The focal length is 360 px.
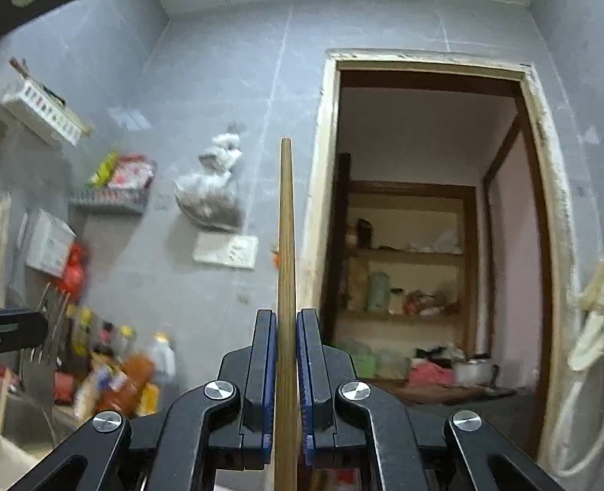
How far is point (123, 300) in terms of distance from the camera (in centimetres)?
96.6

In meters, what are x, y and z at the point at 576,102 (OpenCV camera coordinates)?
(0.903, -0.444, 0.855)

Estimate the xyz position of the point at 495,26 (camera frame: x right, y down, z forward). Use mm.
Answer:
(761, -821, 1053)

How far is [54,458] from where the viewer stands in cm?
5.1

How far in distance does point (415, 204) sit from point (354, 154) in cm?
51.9

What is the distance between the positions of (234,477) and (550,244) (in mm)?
1066

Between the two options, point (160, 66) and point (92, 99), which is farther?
point (160, 66)

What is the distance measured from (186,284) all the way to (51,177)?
1.794 ft

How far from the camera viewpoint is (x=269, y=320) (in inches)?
4.48

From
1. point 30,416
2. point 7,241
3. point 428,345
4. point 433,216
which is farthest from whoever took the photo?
point 433,216

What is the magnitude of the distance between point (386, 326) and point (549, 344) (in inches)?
52.81

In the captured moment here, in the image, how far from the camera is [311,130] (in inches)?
40.80

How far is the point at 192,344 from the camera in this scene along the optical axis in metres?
0.897

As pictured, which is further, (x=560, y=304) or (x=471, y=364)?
(x=471, y=364)

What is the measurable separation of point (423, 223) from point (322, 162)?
1.479 m

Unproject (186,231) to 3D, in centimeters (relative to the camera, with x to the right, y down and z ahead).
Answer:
(-33.1, -3.9, 100.1)

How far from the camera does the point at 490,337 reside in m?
1.761

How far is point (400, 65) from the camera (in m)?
1.101

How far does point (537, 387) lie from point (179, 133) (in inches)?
54.27

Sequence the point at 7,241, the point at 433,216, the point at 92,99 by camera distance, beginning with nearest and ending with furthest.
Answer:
1. the point at 7,241
2. the point at 92,99
3. the point at 433,216

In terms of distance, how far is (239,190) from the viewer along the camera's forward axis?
3.317ft

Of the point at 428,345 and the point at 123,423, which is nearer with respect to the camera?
the point at 123,423

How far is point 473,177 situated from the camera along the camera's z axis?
2155 millimetres
